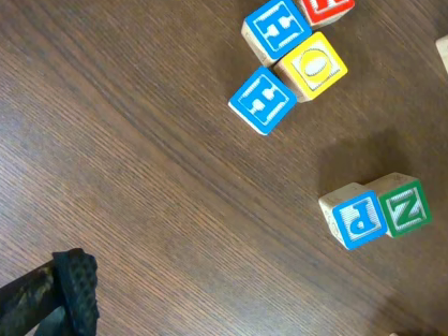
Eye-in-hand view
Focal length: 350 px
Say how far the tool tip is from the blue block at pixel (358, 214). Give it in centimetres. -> The blue block at pixel (358, 214) is located 13.5 centimetres from the end effector's fingertips.
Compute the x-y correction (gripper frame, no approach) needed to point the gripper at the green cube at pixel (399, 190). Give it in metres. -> To line the gripper up with the green cube at pixel (399, 190) in its own frame, it should move 0.084 metres right and 0.051 metres down.
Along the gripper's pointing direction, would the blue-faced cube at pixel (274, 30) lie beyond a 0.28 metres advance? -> no
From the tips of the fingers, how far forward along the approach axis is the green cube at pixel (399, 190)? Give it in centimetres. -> Counting only the direction the gripper points, the green cube at pixel (399, 190) is ahead of the jaw tips by 11.4 centimetres.
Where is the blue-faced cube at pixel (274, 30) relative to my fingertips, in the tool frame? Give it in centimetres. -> The TCP reaches the blue-faced cube at pixel (274, 30) after a tool-frame translation of 0.5 centimetres right, 4.2 centimetres up and 14.1 centimetres forward.
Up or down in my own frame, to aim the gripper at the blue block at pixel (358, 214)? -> In the gripper's own frame, pointing straight at the blue block at pixel (358, 214) requires the gripper to move down.
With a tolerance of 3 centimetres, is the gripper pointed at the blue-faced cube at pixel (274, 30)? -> no
